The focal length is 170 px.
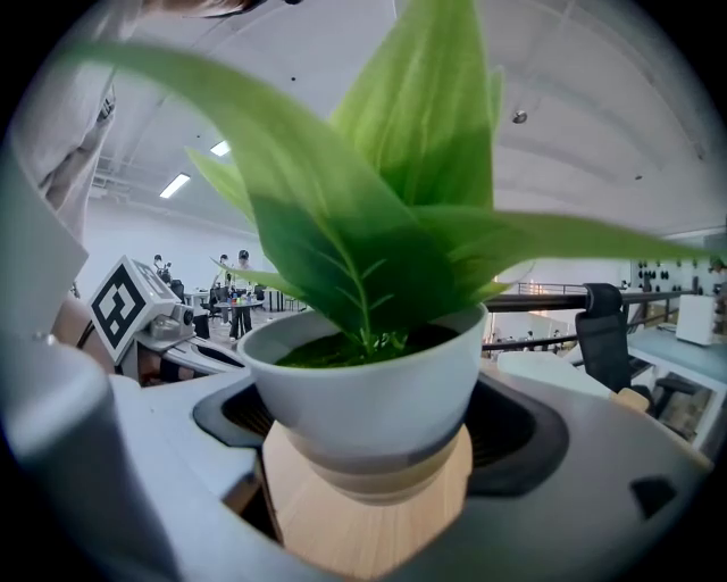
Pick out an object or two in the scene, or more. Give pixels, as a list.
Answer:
- white pot [364, 381]

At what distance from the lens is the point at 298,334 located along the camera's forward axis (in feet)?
0.407

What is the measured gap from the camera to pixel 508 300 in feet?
2.050

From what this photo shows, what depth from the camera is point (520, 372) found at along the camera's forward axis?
37.3 cm

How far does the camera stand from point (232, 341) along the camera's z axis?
8.373ft

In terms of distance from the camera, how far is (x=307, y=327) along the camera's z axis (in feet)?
0.416
